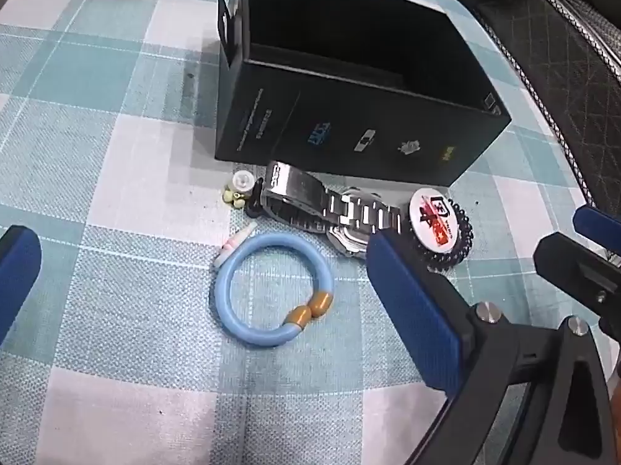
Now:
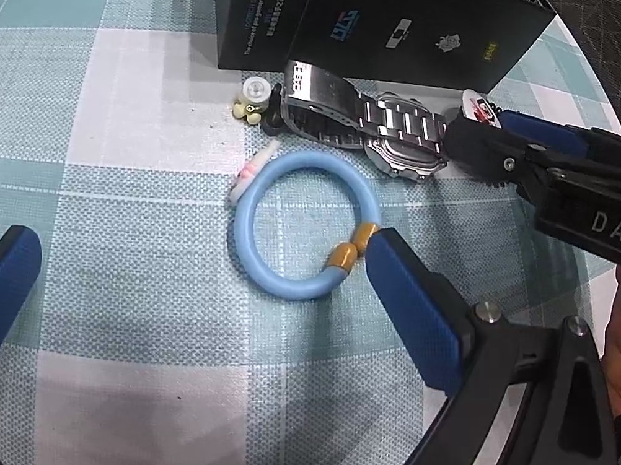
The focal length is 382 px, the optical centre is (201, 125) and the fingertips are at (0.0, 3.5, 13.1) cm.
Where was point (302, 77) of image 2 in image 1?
[279, 175]
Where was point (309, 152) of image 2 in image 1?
[281, 233]
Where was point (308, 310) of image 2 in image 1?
[268, 356]
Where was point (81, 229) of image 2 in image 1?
[95, 276]
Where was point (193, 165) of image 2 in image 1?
[187, 236]
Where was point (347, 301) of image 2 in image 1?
[300, 351]
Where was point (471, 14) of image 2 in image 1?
[431, 124]
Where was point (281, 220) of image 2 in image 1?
[252, 284]
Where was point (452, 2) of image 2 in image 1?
[413, 116]
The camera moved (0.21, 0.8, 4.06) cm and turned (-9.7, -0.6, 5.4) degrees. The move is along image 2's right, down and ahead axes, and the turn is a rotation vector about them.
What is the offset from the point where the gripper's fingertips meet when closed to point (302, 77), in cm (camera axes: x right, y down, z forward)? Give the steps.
In image 1: (279, 175)
Lens distortion: too large to triangulate
Estimated depth ≈ 14.2 cm
Right of the camera ≈ 3.9 cm
Down from the camera ≈ -1.9 cm
Offset = (right, down, depth) - fingertips = (3.9, -1.9, 14.2) - (0.0, 3.5, 13.1) = (3.9, -5.4, 1.1) cm
Between the fingers? no
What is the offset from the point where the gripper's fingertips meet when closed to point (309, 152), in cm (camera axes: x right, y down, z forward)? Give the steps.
In image 1: (281, 233)
Lens distortion: too large to triangulate
Estimated depth ≈ 14.3 cm
Right of the camera ≈ 4.2 cm
Down from the camera ≈ 1.0 cm
Offset = (right, down, depth) - fingertips = (4.2, 1.0, 14.3) - (0.0, 3.5, 13.1) = (4.2, -2.5, 1.2) cm
Between the fingers? no
